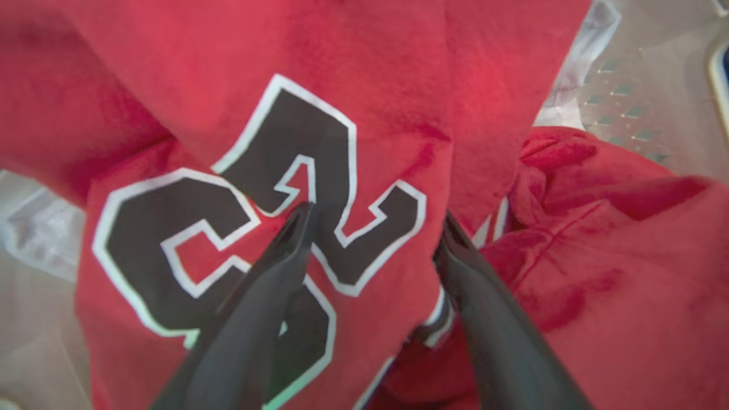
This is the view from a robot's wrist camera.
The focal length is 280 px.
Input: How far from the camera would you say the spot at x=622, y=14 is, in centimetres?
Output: 10.9 centimetres
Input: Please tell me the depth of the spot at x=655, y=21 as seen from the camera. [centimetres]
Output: 10.5 centimetres
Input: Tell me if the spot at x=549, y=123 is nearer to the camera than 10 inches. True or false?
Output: true
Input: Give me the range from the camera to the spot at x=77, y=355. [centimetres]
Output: 10.3 centimetres
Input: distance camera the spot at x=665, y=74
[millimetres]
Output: 114 millimetres
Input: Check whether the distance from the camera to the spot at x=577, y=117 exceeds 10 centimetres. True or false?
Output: true
